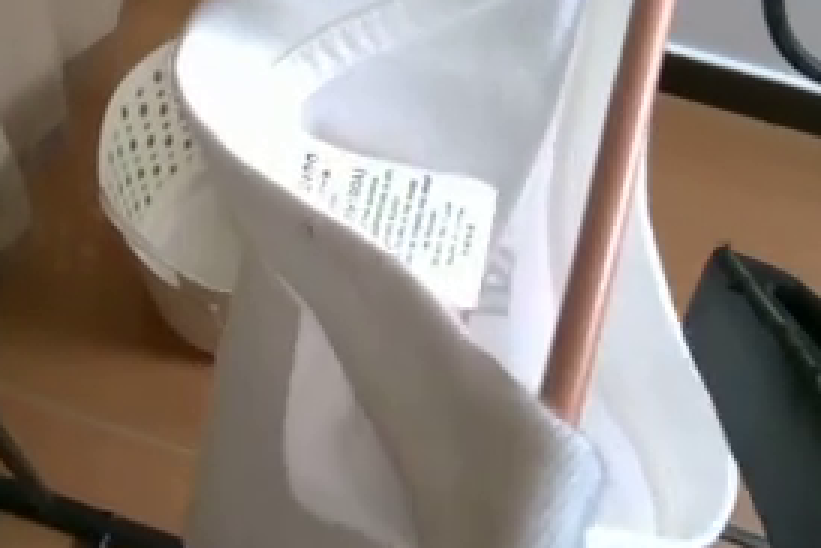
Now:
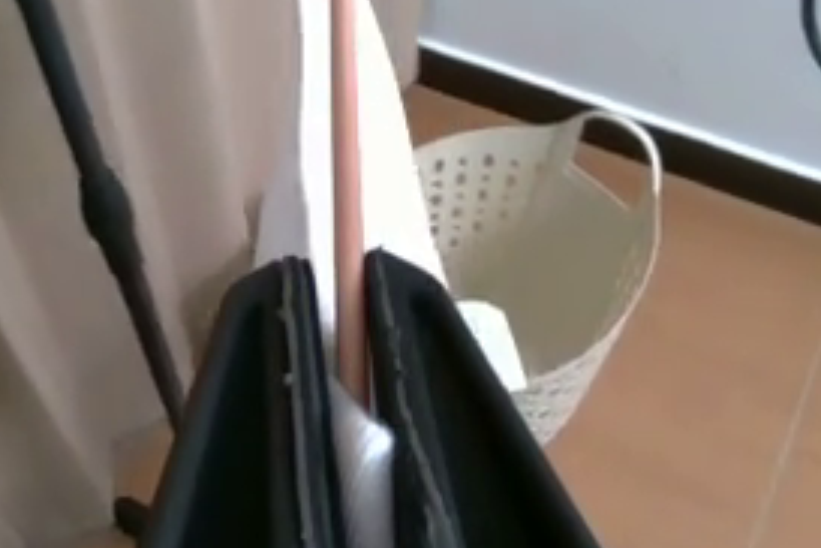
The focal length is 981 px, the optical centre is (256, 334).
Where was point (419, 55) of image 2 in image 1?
out of view
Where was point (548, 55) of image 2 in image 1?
out of view
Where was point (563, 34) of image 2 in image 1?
out of view
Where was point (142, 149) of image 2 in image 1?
out of view
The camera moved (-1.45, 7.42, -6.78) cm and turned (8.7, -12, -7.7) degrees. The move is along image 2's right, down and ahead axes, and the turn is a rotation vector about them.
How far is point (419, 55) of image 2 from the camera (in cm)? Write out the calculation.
Same point in image 1: out of view, so can't triangulate
Estimated depth ~ 176.4 cm
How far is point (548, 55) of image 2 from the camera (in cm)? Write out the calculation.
Same point in image 1: out of view, so can't triangulate
Estimated depth ~ 164.4 cm
